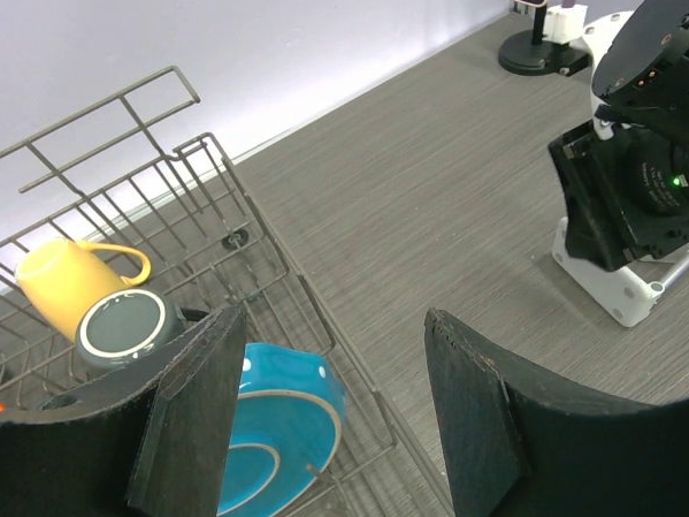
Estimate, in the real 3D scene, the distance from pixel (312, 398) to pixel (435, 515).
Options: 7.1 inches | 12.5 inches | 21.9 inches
7.1 inches
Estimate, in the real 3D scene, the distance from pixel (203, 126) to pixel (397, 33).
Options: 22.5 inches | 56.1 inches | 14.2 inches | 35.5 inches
14.2 inches
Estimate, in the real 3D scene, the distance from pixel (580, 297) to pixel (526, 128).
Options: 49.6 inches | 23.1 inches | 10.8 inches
10.8 inches
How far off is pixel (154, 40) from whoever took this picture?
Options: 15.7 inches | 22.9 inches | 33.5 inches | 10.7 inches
22.9 inches
